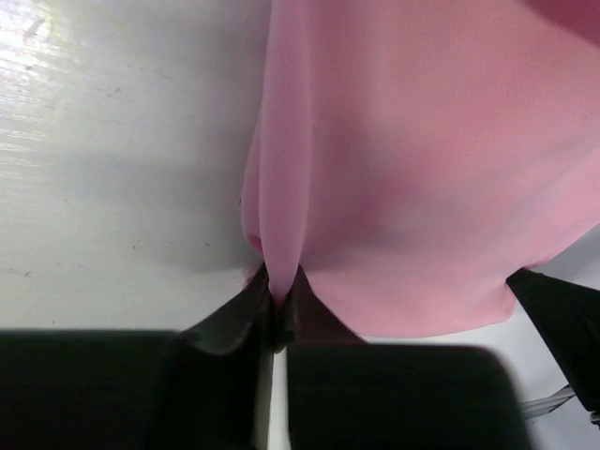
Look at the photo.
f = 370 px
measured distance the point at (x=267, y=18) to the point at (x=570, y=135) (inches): 4.9
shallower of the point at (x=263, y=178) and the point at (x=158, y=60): point at (x=158, y=60)
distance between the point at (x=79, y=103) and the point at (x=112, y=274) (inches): 2.5
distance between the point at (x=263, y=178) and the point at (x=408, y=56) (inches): 2.2
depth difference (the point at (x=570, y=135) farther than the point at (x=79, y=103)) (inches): 1.9
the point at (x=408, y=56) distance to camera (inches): 4.1
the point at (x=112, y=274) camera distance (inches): 5.2
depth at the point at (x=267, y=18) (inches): 3.7
